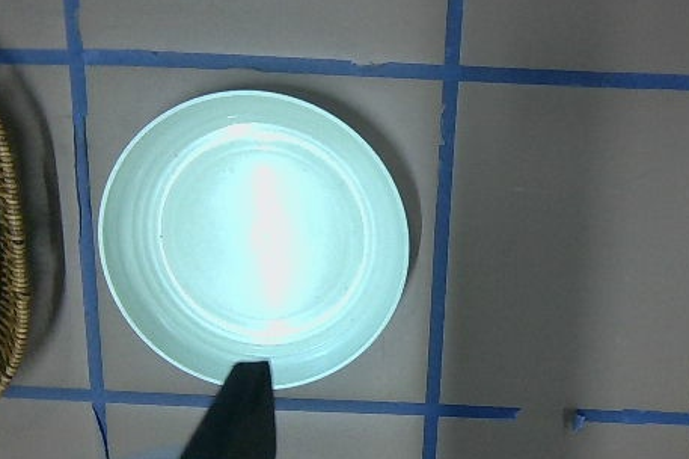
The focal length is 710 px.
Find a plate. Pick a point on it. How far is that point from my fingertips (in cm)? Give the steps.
Where the fingertips would meet: pixel (483, 378), depth ≈ 15.9 cm
Plate: pixel (255, 221), depth ≈ 46.4 cm
Ahead = object depth - fingertip depth = 46.4 - 15.9 = 30.5 cm
Right of the fingertips ≈ -12.8 cm
Down from the fingertips ≈ -2.9 cm
Distance = √(ahead² + right² + down²) = √(30.5² + (-12.8)² + (-2.9)²) = 33.2 cm
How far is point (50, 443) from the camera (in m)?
0.509
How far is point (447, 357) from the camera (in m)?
0.494
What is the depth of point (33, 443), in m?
0.509
